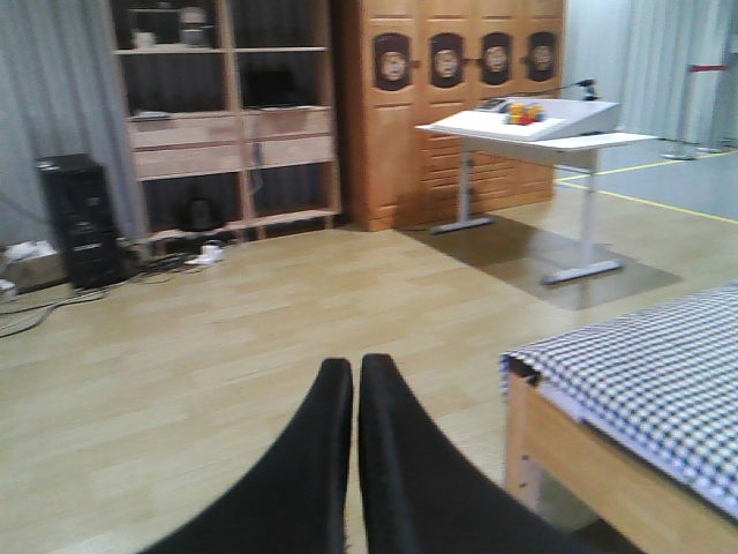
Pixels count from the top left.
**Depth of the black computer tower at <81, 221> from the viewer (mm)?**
Close to 2801 millimeters.

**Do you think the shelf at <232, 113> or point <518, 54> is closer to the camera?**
That's the shelf at <232, 113>.

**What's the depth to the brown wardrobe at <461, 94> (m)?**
3.774 meters from the camera.

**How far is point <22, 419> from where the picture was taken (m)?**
Maybe 1.834 meters.

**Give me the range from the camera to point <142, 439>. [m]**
Its depth is about 1.710 meters.

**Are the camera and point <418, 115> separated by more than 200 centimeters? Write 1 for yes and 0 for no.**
1

